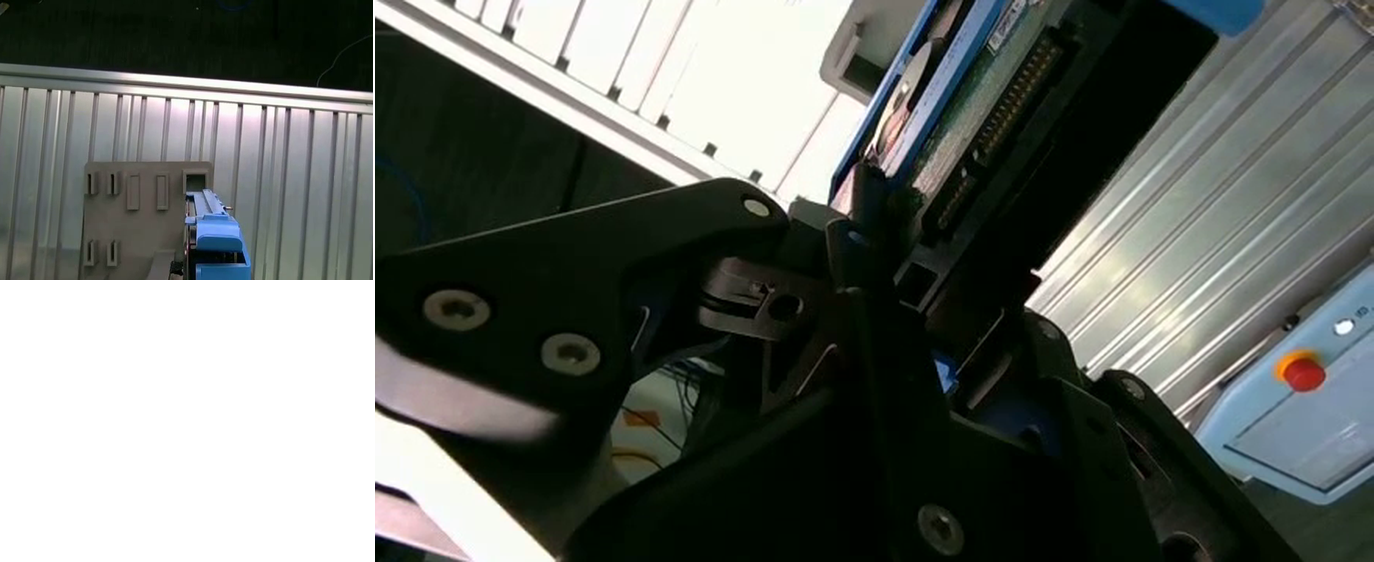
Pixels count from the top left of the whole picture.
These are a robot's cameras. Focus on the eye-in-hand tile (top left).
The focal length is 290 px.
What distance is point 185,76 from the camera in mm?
1327

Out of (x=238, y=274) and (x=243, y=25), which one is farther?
(x=243, y=25)

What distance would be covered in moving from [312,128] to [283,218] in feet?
0.51

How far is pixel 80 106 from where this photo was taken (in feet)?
1.59

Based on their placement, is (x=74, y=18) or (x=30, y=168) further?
(x=74, y=18)

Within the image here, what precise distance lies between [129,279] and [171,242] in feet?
0.30

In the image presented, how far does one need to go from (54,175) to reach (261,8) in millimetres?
1220

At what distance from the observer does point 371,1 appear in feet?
4.38

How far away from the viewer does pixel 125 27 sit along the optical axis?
135.5cm

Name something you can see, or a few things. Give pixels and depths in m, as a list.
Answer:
- disk (216, 271): 0.103 m
- ribbed table (325, 191): 0.468 m
- ribbed aluminium desk (310, 191): 0.469 m

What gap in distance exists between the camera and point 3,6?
4.489ft

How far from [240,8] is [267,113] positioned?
1.03 meters

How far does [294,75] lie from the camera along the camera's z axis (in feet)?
4.29

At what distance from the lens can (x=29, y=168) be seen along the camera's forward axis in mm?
480

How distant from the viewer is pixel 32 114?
19.09 inches

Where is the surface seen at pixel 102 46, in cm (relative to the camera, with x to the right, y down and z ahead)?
(-38.3, -42.3, 135.0)

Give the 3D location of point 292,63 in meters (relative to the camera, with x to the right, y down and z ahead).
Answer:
(0.476, -0.345, 1.314)

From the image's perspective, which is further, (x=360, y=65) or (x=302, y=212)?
(x=360, y=65)
